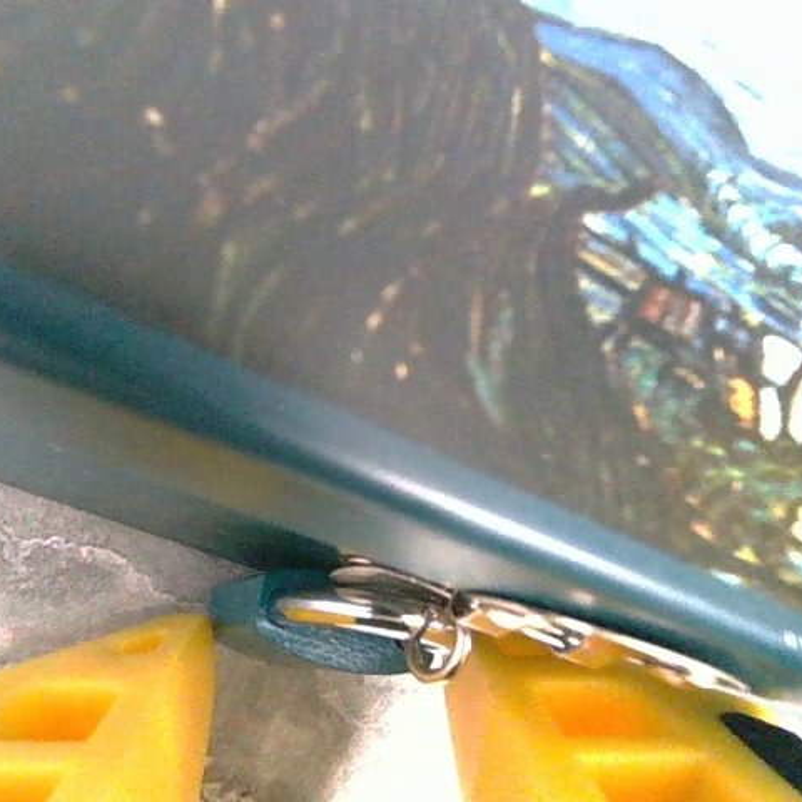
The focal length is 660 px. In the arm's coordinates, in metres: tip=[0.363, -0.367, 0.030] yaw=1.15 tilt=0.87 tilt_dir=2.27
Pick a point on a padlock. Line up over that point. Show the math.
Padlock: pixel (311, 622)
Going straight down, the gripper lands at: (320, 644)
Gap right in the picture ≈ -0.010 m
Gap up in the picture ≈ 0.003 m
Picture right, in the arm's axes = (cos(yaw), sin(yaw)) = (cos(1.15), sin(1.15)) = (0.408, 0.913)
Picture up, in the arm's axes = (-sin(yaw), cos(yaw)) = (-0.913, 0.408)
Move = gap right × picture right + gap up × picture up = -0.010 × (0.408, 0.913) + 0.003 × (-0.913, 0.408) = (-0.007, -0.008) m
Target = tip + move = (0.363, -0.367) + (-0.007, -0.008) = (0.356, -0.375) m
Distance to move = √((-0.007)² + (-0.008)²) = 0.011 m
Lined up before moving (within 0.02 m)? 0.011 < 0.02, so yes
